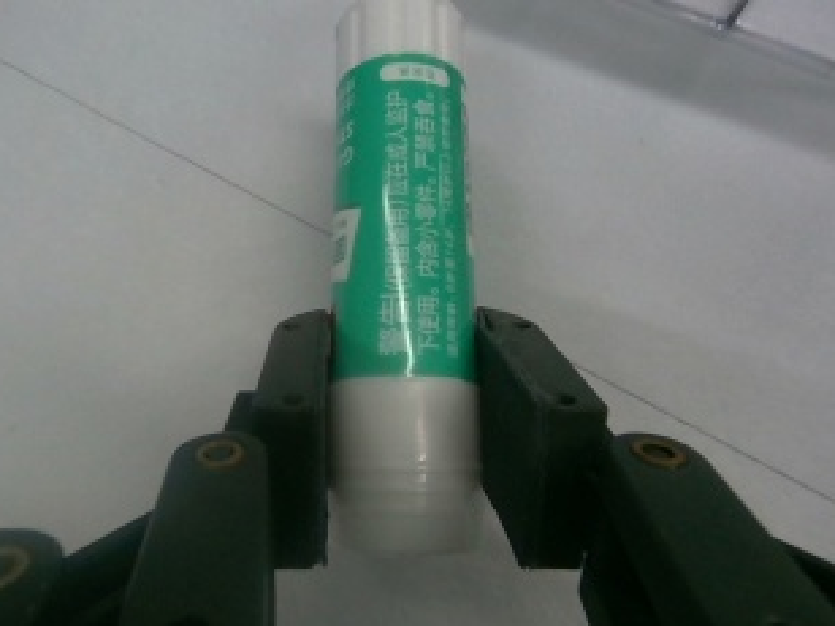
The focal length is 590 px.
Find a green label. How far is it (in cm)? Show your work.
Pixel: (402, 256)
Edges: (337, 216), (467, 216)
Apparent span = 467 - 337 = 130 px
Physical span ≈ 1.9 cm
Distance = focal length × physical span / apparent span = 590 × 1.9 / 130 = 8.6 cm
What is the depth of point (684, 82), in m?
0.132
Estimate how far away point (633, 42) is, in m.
0.136
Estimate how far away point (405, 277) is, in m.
0.079
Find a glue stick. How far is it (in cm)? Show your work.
Pixel: (402, 388)
Edges: (332, 277), (470, 277)
Apparent span = 470 - 332 = 138 px
Physical span ≈ 1.9 cm
Distance = focal length × physical span / apparent span = 590 × 1.9 / 138 = 8.1 cm
